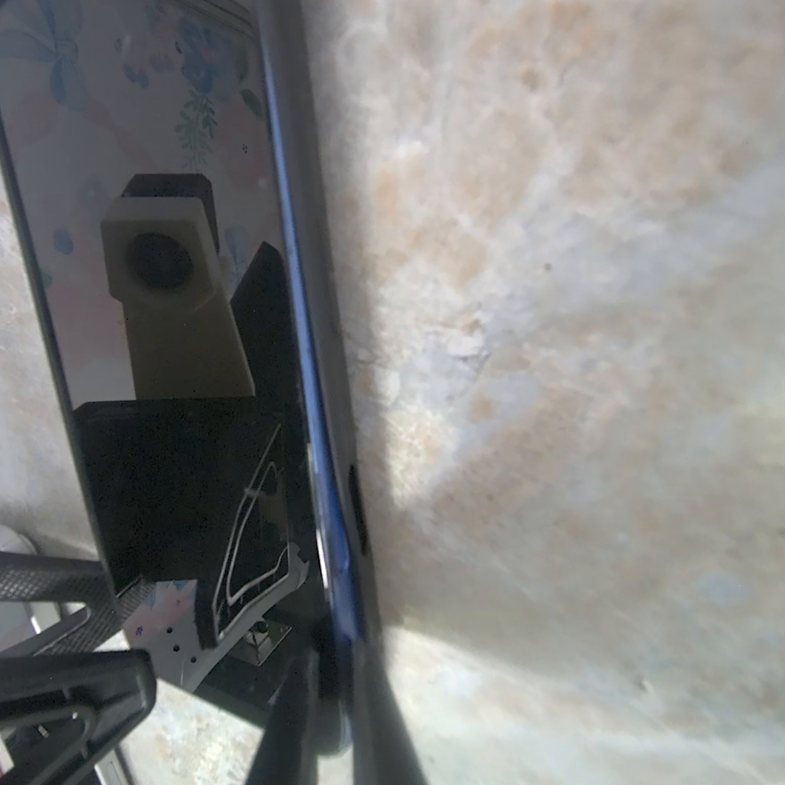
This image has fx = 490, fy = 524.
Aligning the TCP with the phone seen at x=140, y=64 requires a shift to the left.
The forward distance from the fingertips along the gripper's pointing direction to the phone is 4.4 centimetres.
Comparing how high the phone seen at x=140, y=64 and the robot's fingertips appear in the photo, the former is higher.
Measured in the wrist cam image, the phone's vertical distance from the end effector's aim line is 9.8 centimetres up.
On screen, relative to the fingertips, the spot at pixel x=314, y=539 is higher.
